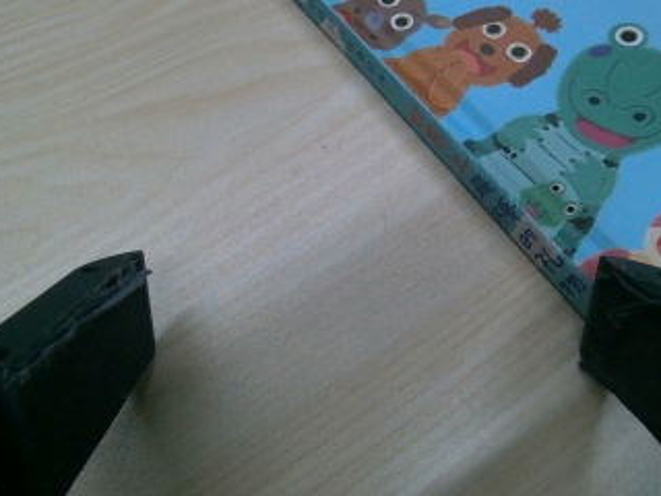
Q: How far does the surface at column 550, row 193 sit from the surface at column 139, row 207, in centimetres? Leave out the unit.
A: 10.1
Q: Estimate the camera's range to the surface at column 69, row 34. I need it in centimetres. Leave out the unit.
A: 14.1
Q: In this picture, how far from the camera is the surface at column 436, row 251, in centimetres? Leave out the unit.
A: 10.6
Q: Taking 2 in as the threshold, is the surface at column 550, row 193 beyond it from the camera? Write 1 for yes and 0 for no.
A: 1
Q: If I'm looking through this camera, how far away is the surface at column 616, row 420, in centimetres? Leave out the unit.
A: 9.0
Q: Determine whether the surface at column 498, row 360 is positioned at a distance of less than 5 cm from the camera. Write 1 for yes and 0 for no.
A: 0
